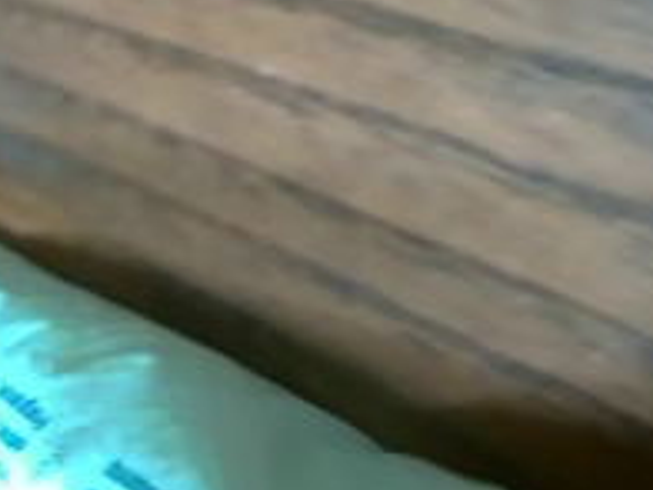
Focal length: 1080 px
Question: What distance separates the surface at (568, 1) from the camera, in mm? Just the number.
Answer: 66

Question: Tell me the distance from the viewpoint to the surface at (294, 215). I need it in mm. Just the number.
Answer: 86

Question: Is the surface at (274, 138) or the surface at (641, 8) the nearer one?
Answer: surface at (641, 8)

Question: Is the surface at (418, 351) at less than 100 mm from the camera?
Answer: Yes.

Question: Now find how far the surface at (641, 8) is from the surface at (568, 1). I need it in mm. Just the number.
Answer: 5

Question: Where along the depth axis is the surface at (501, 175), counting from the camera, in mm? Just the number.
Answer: 73

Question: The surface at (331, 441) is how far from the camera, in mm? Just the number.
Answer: 85

